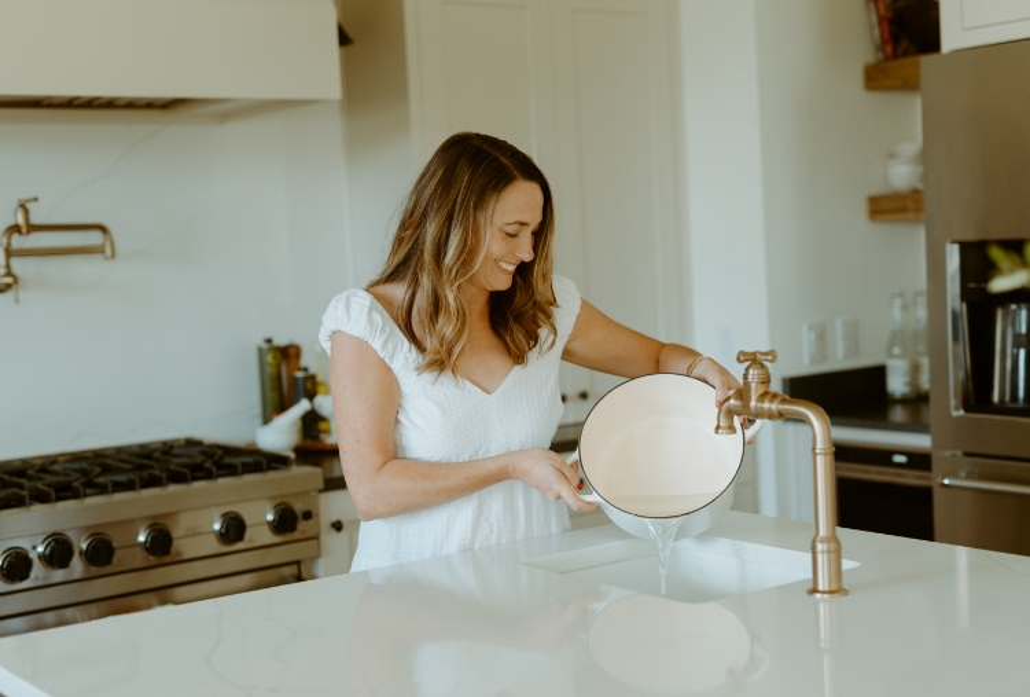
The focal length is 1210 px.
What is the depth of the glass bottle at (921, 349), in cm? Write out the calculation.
Endpoints: (919, 290), (923, 396)
Physical span ≈ 31.0 cm
Span in the image = √((923 − 919)² + (396 − 290)²) = 106 px
Depth = focal length × physical span ÷ span in the image = 1210 × 31.0 ÷ 106 = 353.9 cm
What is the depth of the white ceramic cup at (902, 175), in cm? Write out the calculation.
Endpoints: (886, 175), (922, 175)
Physical span ≈ 10.4 cm
Span in the image = 922 − 886 = 36 px
Depth = focal length × physical span ÷ span in the image = 1210 × 10.4 ÷ 36 = 349.6 cm
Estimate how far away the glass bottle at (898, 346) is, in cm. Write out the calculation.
Endpoints: (897, 292), (901, 399)
Physical span ≈ 31.1 cm
Span in the image = √((901 − 897)² + (399 − 292)²) = 107 px
Depth = focal length × physical span ÷ span in the image = 1210 × 31.1 ÷ 107 = 351.7 cm
